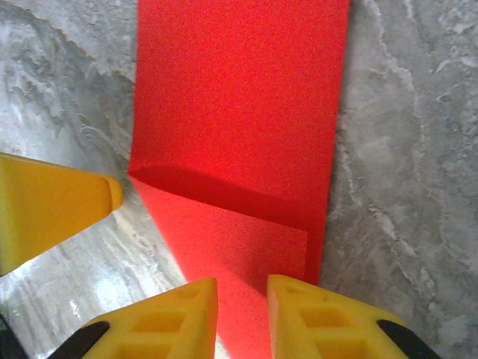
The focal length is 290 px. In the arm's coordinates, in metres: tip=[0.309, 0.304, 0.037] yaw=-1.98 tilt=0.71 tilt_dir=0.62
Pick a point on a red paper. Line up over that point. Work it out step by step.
Red paper: pixel (237, 78)
Going straight down, the gripper lands at: (268, 273)
Offset right in the picture ≈ -0.012 m
Offset up in the picture ≈ 0.070 m
Picture right, in the arm's axes = (cos(yaw), sin(yaw)) = (cos(-1.98), sin(-1.98)) = (-0.398, -0.917)
Picture up, in the arm's axes = (-sin(yaw), cos(yaw)) = (0.917, -0.398)
Move = offset right · picture right + offset up · picture up = -0.012 · (-0.398, -0.917) + 0.070 · (0.917, -0.398) = (0.069, -0.017) m
Target = tip + move = (0.309, 0.304) + (0.069, -0.017) = (0.378, 0.287) m
Distance to move = √(0.069² + (-0.017)²) = 0.071 m
Lined up already (within 0.02 m)? 0.071 ≥ 0.02, so no
